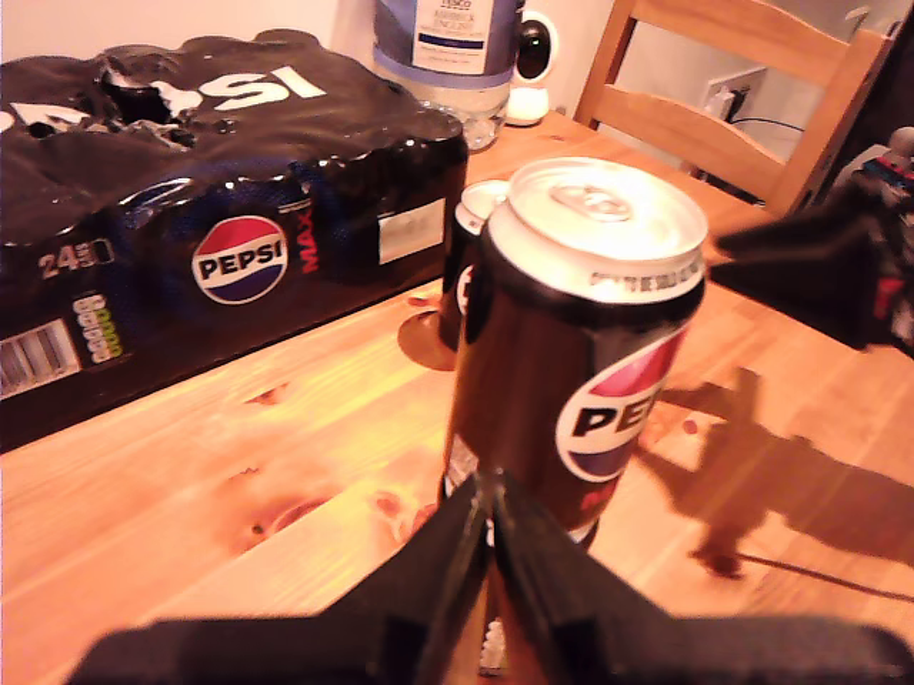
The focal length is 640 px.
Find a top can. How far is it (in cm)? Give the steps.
Location: (604, 231)
Opposite edges: (507, 202), (701, 260)
Size in pixels = √((701 - 507)² + (260 - 202)²) = 202 px
Actual size ≈ 5.2 cm
Depth = focal length × actual size / size in pixels = 640 × 5.2 / 202 = 16.5 cm
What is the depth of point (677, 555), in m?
0.36
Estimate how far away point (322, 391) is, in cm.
42.0
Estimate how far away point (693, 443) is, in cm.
42.7
